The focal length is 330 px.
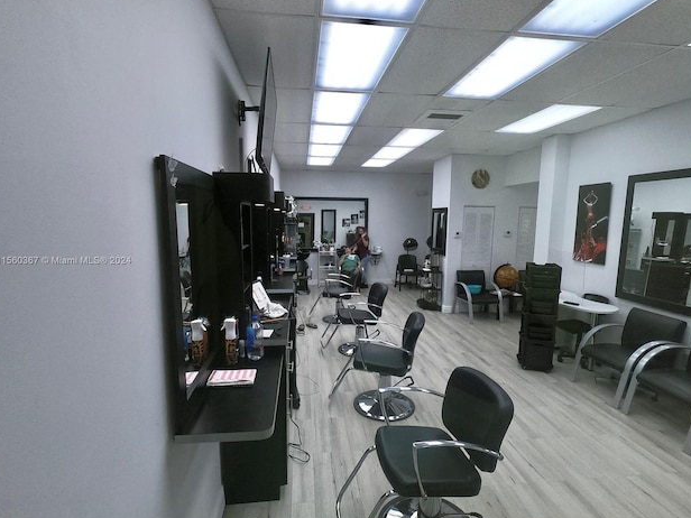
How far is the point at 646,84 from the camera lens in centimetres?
286

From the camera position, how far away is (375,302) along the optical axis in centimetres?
396

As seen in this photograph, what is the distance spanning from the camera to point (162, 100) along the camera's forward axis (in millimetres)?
1146

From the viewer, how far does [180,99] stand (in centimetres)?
133

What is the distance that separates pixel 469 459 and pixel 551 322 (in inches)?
111

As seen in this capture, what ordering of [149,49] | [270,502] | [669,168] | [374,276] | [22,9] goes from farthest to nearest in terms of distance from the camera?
[374,276], [669,168], [270,502], [149,49], [22,9]

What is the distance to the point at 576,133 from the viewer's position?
452 centimetres

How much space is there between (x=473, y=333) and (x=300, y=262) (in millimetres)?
3277

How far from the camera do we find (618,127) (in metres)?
3.93

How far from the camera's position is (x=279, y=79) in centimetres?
284

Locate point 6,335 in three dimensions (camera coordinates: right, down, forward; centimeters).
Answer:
(-53, 12, 51)

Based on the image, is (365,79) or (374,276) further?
(374,276)

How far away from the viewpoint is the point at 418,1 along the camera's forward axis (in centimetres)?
181

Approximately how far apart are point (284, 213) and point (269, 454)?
2800 mm

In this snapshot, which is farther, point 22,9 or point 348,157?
point 348,157

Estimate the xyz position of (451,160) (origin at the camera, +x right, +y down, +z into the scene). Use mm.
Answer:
(1970, -1820, 6068)

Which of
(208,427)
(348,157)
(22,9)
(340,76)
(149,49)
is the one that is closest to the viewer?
(22,9)

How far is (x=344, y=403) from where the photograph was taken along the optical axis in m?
3.15

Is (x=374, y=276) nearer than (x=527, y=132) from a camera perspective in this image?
No

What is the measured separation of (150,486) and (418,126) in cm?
422

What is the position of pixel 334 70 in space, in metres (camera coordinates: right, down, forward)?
(-0.09, -1.54, 2.67)

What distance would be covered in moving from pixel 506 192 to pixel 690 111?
10.3 feet

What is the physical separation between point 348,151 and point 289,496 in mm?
5076
